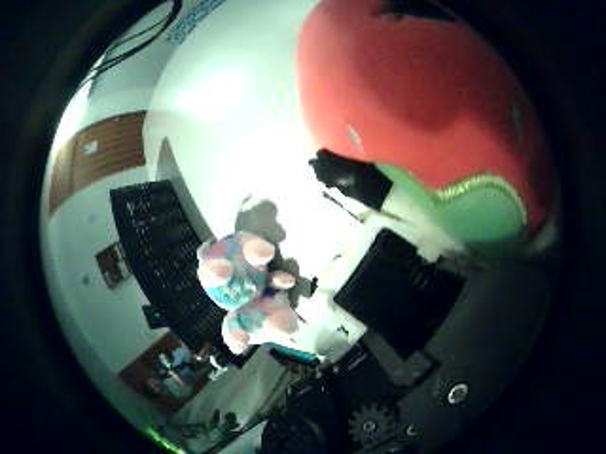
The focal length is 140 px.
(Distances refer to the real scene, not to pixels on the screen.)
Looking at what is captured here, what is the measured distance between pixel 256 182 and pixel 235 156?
0.040 m

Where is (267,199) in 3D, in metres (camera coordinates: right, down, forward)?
(-0.031, -0.023, 0.137)

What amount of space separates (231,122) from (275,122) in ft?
0.189

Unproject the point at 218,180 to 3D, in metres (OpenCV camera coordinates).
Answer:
(-0.101, -0.054, 0.160)

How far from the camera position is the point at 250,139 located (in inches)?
4.74

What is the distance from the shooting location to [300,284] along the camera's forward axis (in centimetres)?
16.2

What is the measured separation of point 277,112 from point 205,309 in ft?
0.943

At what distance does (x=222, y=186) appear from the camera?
0.160m

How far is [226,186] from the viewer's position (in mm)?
157

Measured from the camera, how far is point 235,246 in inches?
5.04

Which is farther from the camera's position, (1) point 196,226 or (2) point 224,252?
(1) point 196,226

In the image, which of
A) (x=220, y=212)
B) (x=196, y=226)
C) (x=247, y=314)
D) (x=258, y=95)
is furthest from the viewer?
(x=196, y=226)

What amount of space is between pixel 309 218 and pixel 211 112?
0.177 m

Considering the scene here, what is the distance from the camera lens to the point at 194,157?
0.170m

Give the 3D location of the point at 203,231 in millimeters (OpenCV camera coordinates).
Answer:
(-171, 15, 225)

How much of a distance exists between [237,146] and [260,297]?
164 millimetres

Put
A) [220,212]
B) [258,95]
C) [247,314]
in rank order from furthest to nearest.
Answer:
1. [220,212]
2. [247,314]
3. [258,95]

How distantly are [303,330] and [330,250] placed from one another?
0.173 metres

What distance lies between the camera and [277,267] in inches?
6.62

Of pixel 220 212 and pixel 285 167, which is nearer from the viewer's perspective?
pixel 285 167

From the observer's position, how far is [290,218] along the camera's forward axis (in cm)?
13.3

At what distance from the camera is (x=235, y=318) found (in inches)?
4.87

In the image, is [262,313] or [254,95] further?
[262,313]
